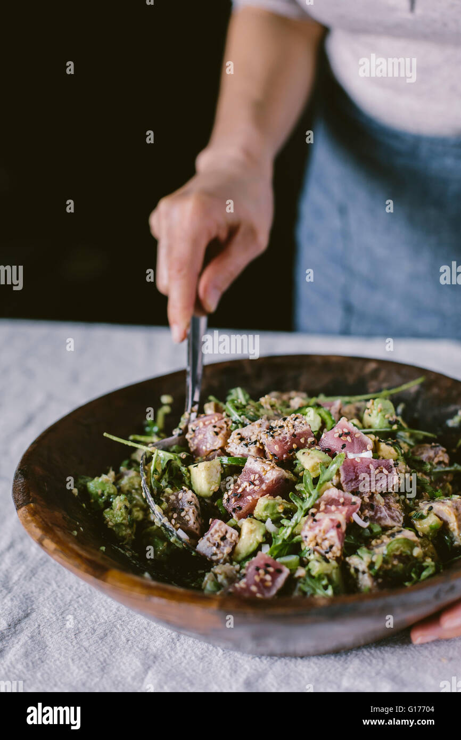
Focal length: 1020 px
Input: Need depth of the metal spoon from the camera. (Unit: centimetres)
Output: 70.4
Input: Find the depth of the seared tuna cube near 257,486. (Unit: centimetres)
Output: 59.8
Input: Tell me the distance between the metal spoon near 189,411 and the seared tuna cube near 257,486. (Unit: centimetres)
Output: 12.1
Input: Which of the two, the point at 390,530 or the point at 371,59, is further from the camera?
Output: point at 371,59
Input: please estimate depth for the point at 70,331
(Unit: centimetres)
Output: 98.7
Input: What's the distance to the point at 240,30 from the camera position? (Unit: centimetres)
Output: 91.5
